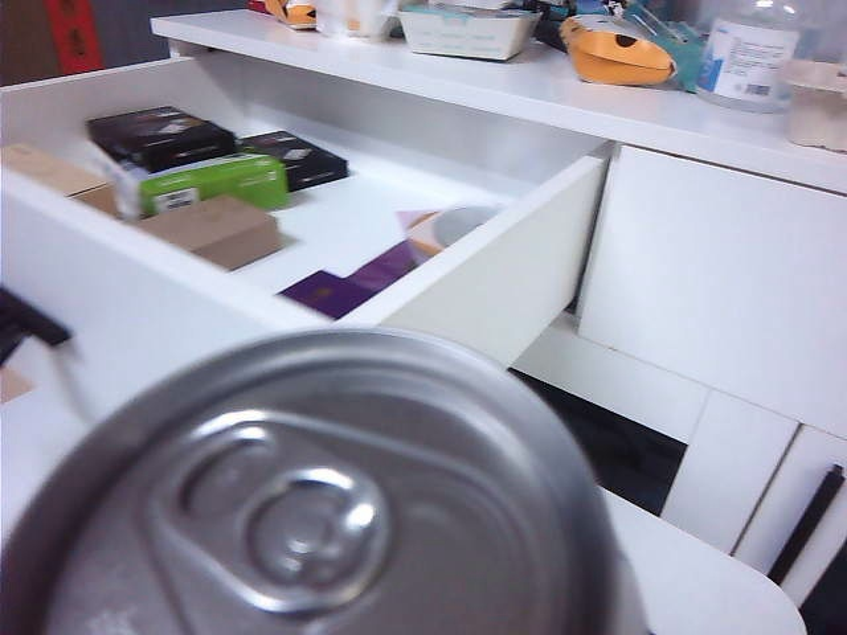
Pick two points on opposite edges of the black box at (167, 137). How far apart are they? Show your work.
Actual size ~ 12.1 cm
Endpoints: (102, 149), (220, 128)
Apparent size = sqrt((220 - 102)**2 + (149 - 128)**2) = 120 px
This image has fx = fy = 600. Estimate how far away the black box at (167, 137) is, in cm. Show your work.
Depth = focal length * actual size / apparent size = 600 * 12.1 / 120 = 60.5 cm
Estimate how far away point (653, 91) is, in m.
0.56
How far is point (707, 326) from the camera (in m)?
0.51
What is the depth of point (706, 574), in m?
0.51
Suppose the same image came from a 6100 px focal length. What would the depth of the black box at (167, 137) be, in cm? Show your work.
Depth = focal length * actual size / apparent size = 6100 * 12.1 / 120 = 615.1 cm
